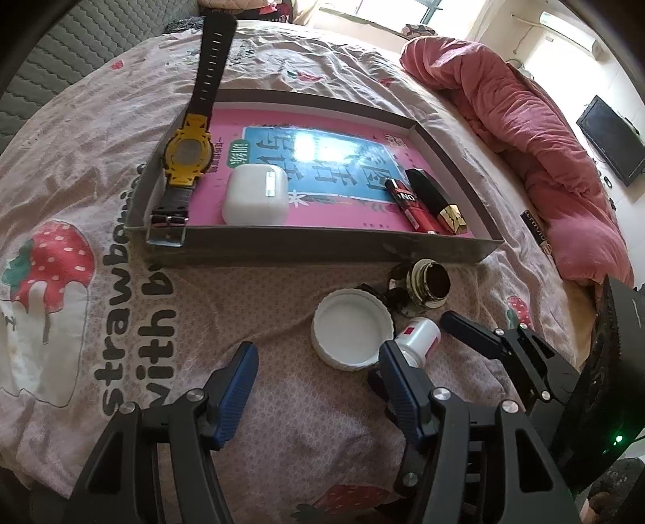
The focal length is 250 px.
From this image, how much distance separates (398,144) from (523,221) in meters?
0.320

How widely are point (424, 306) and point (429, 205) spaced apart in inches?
4.60

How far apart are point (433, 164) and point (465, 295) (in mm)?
183

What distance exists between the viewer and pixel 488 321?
195 mm

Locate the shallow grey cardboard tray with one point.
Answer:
(306, 242)

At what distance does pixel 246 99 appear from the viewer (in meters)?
0.232

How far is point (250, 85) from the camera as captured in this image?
0.940 ft

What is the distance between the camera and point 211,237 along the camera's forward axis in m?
0.125

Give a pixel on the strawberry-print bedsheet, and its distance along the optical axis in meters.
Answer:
(120, 281), 0.123 meters

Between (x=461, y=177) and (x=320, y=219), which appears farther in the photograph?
(x=461, y=177)

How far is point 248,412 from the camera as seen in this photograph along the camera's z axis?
0.387 feet

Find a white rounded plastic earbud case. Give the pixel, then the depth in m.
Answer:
(256, 195), 0.150 m

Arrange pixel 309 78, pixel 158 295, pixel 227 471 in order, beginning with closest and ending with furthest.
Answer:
pixel 227 471
pixel 158 295
pixel 309 78

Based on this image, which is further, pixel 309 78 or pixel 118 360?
pixel 309 78

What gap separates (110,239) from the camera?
0.130 meters

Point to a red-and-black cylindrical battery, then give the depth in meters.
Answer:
(408, 204), 0.203 meters

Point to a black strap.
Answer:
(212, 67)

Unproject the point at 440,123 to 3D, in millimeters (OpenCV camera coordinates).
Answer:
(237, -314, 375)

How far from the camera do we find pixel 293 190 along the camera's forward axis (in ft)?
0.622

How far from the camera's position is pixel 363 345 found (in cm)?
14.6

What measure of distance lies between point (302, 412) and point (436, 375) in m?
0.101

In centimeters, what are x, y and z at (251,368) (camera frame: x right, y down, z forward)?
(-3.2, 4.0, 10.8)
